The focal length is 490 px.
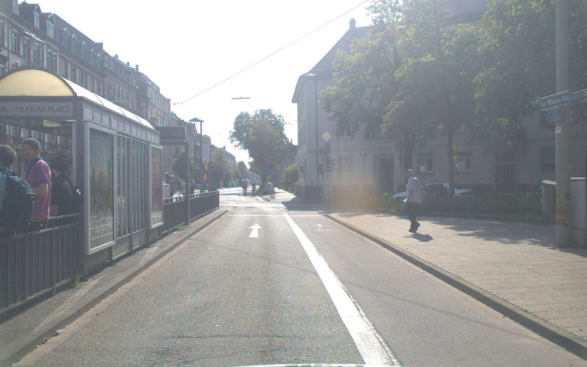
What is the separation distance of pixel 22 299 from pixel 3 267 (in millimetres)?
488

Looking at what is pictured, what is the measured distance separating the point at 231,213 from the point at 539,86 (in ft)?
56.7

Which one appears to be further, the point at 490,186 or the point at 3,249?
the point at 490,186

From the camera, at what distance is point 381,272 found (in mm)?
8595

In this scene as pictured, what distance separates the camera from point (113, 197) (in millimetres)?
8334

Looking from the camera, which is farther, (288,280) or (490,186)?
(490,186)

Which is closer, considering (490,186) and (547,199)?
(547,199)

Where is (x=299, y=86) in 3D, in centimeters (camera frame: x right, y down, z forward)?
(10, -836, 4607)

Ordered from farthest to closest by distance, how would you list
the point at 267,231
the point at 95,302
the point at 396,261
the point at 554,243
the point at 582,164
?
the point at 582,164, the point at 267,231, the point at 554,243, the point at 396,261, the point at 95,302

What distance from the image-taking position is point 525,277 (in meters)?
7.52

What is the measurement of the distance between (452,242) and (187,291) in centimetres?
685

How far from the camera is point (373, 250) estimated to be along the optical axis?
1135 cm

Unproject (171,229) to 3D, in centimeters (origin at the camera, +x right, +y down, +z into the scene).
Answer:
(-351, 129, 1363)

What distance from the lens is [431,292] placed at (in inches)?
278

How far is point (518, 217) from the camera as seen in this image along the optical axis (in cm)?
1530

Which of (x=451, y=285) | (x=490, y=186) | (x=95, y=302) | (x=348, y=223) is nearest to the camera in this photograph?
(x=95, y=302)

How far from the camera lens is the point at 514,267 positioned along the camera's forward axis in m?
8.34

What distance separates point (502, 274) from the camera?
7.83m

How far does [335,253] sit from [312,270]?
211 cm

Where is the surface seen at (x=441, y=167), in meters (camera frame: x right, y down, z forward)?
(11.37, -1.00, 39.18)

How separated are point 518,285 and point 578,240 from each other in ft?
12.9

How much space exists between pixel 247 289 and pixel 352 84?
1156 inches

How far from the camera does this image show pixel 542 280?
7.28 m
